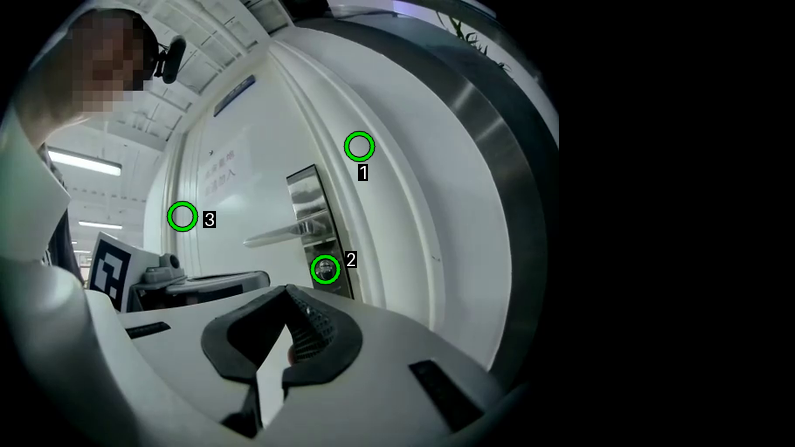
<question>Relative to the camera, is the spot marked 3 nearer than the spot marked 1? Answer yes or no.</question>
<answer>No.</answer>
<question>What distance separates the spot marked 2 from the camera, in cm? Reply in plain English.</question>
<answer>It's about 21.4 centimetres away.</answer>
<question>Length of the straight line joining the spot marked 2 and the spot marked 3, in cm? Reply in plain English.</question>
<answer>Roughly 67.0 centimetres.</answer>
